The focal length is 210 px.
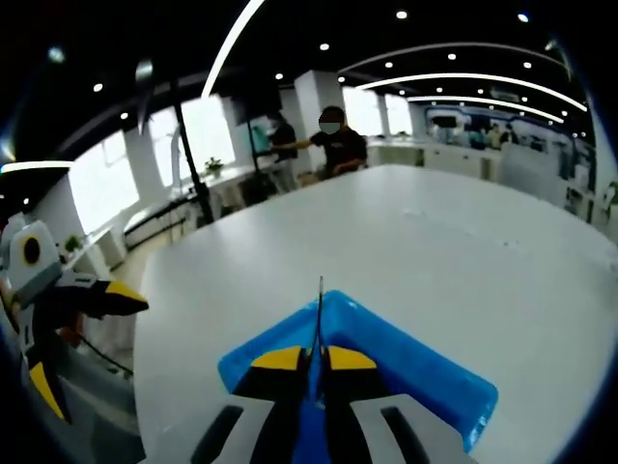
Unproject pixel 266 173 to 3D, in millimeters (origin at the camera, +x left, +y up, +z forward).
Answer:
(466, 747, 1955)

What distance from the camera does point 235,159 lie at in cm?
362.2

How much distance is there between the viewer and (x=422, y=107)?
4705 mm

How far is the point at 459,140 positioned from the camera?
342.8 cm

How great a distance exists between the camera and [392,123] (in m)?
4.793

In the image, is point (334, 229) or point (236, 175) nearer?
point (334, 229)

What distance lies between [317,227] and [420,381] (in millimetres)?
356

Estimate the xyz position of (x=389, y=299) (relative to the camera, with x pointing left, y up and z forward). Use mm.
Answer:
(-93, -62, 227)

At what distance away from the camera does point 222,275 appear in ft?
1.099

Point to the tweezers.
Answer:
[318,313]

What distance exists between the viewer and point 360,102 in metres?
4.102

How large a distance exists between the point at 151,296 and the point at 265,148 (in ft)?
5.154

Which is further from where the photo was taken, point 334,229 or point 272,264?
point 334,229

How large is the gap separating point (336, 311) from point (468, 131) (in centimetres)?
541.2

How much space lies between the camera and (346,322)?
178 millimetres

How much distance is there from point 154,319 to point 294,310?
0.241 metres

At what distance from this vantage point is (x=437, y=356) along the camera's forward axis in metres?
0.103

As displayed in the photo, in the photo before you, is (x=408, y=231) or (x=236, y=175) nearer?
(x=408, y=231)
